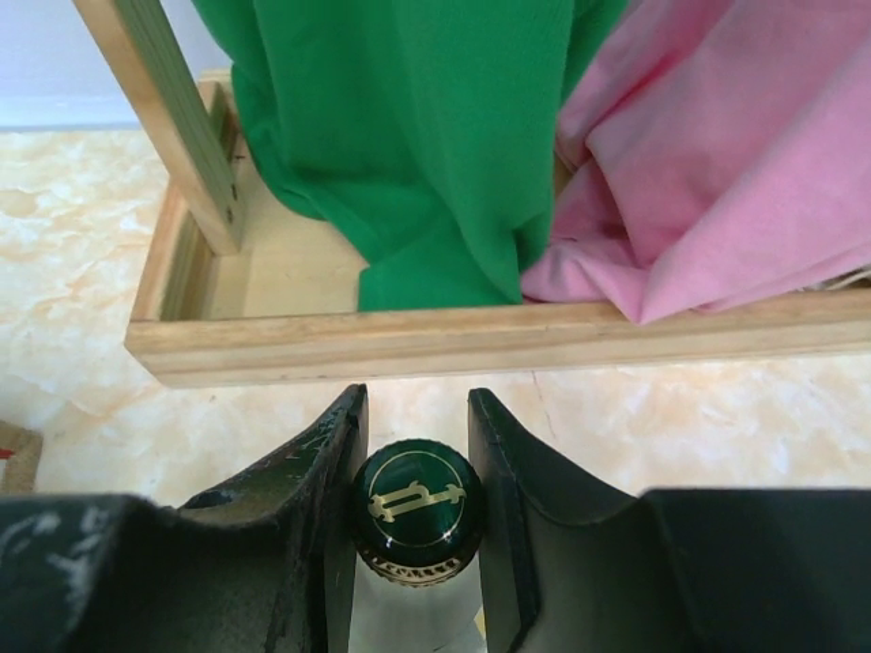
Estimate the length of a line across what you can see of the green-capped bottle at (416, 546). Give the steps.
True size ≈ 2.4 cm
Endpoints: (357, 546), (477, 546)
Size in pixels = 477 - 357 = 120 px
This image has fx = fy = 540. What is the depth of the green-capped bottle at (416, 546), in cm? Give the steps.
Distance = focal length · true size / size in pixels = 540 · 2.4 / 120 = 10.8 cm
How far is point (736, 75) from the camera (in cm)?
22.1
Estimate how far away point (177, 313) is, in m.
0.301
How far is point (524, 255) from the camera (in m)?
0.285
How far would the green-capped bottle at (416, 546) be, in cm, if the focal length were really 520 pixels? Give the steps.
Distance = focal length · true size / size in pixels = 520 · 2.4 / 120 = 10.4 cm
